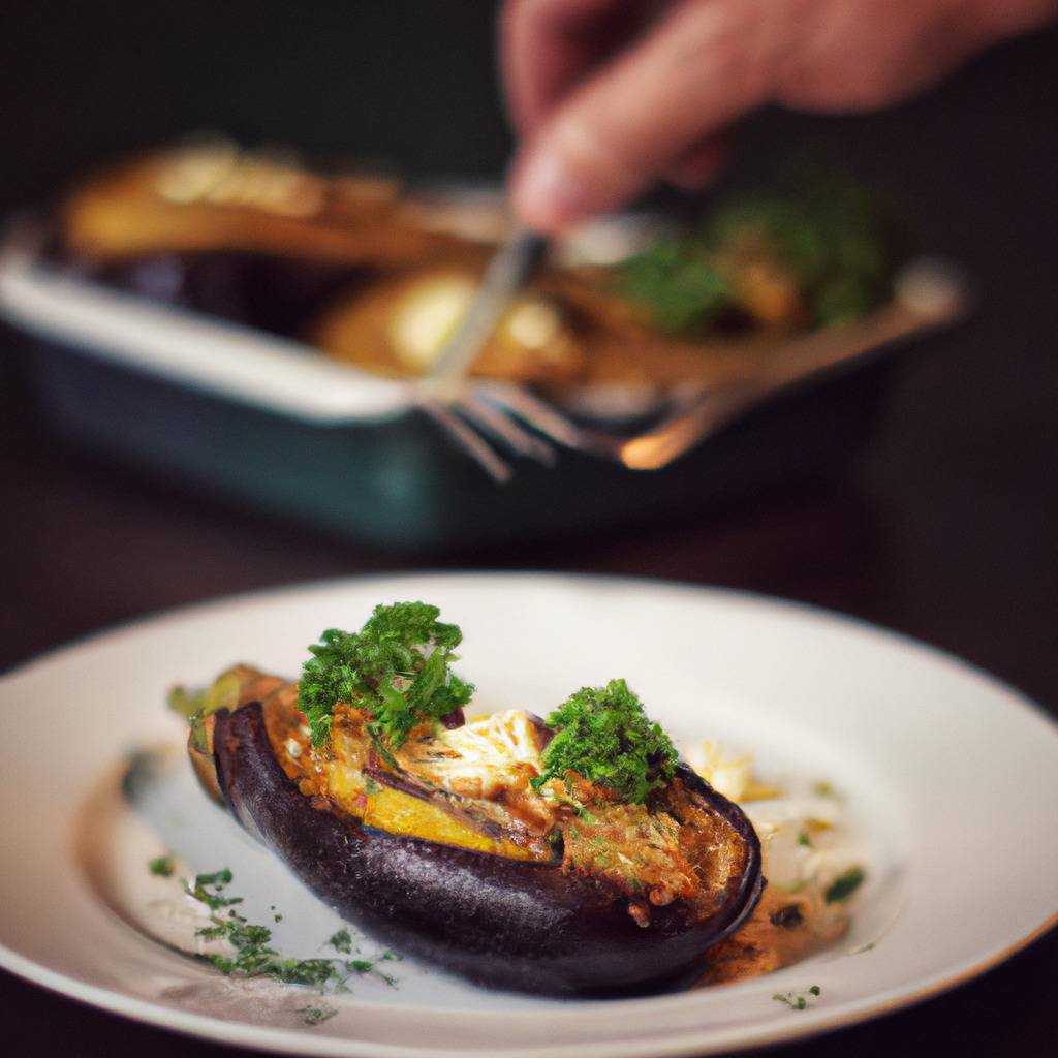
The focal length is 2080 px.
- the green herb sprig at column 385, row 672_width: 40 mm
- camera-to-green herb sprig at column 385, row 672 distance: 487 mm
